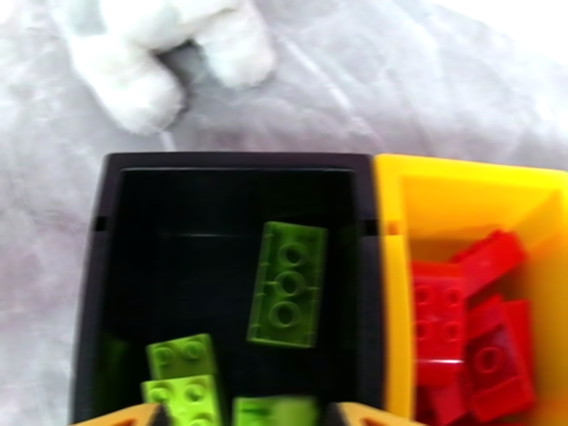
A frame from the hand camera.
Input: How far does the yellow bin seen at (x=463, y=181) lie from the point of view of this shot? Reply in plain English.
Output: In camera coordinates, the yellow bin seen at (x=463, y=181) has a depth of 6.5 inches.
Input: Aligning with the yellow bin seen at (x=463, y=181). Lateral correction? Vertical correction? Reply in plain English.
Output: You point straight at the yellow bin seen at (x=463, y=181) after moving 3.9 inches to the right and 1.0 inches up.
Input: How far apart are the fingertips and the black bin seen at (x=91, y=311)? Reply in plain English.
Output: The distance separating the black bin seen at (x=91, y=311) from the fingertips is 3.4 inches.
